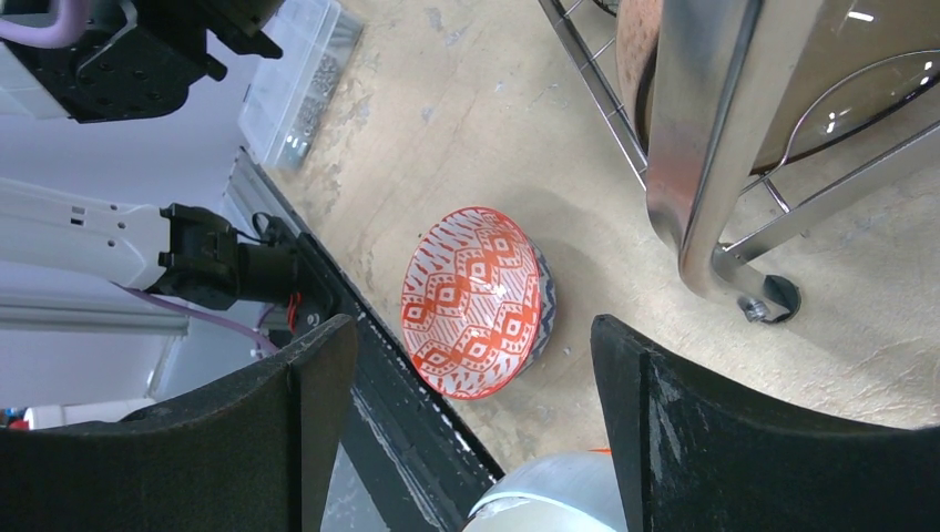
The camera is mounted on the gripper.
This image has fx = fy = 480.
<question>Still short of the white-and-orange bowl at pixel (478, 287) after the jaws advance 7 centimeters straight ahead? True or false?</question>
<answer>true</answer>
